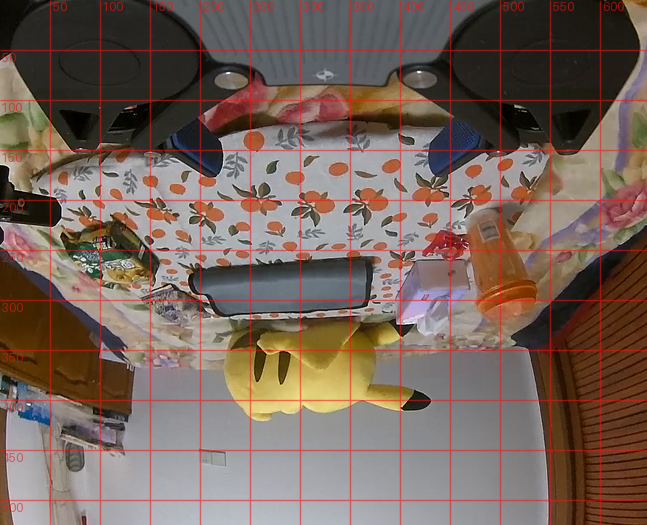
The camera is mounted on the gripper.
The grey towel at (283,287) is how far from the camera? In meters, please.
0.533 metres
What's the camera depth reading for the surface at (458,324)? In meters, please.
0.844 metres
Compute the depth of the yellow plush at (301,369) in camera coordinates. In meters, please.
0.740 metres
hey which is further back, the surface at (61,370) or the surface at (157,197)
The surface at (61,370)
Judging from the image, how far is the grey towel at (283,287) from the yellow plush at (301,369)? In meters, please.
0.298 metres
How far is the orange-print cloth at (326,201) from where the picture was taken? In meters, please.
0.379 metres
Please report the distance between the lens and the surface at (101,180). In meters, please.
0.316 metres
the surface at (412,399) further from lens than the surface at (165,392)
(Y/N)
N
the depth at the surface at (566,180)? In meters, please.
0.360 metres
